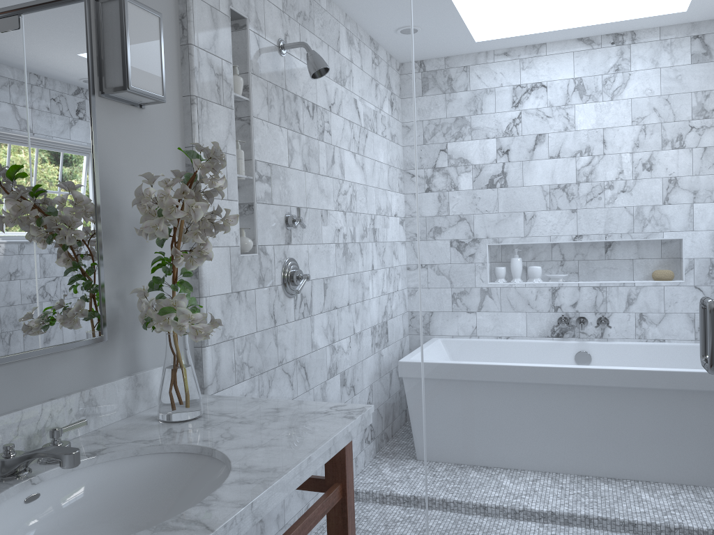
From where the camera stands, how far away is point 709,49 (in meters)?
5.81

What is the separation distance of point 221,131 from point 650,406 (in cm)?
406

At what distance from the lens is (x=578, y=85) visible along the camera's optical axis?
6131 mm

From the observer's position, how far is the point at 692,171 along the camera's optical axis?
5527 mm

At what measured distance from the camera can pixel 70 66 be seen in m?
1.52

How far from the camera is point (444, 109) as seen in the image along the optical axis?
658 centimetres

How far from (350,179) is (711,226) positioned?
319 cm

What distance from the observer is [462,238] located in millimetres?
6039

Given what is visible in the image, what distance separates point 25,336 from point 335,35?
5.49 m

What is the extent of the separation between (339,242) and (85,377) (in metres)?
3.96

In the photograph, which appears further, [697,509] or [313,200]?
[313,200]

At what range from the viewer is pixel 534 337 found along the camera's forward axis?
5.45 m

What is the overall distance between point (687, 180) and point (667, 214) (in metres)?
0.37

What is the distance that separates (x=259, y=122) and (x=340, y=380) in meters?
2.39

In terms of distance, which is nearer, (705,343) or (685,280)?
(705,343)

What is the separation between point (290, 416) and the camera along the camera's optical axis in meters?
1.64

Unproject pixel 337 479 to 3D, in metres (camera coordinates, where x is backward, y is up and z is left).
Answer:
(-1.63, -0.56, 0.05)

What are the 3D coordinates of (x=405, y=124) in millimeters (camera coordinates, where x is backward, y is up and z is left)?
(-6708, 1554, -526)

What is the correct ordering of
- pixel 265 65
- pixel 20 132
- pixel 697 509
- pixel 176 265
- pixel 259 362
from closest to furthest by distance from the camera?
pixel 20 132 → pixel 176 265 → pixel 697 509 → pixel 259 362 → pixel 265 65

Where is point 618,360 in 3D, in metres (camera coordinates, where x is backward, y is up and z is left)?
(-5.12, -0.77, -2.16)

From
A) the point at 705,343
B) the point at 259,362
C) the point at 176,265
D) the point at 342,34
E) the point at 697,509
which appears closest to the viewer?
the point at 176,265

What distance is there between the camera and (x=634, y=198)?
5596 millimetres
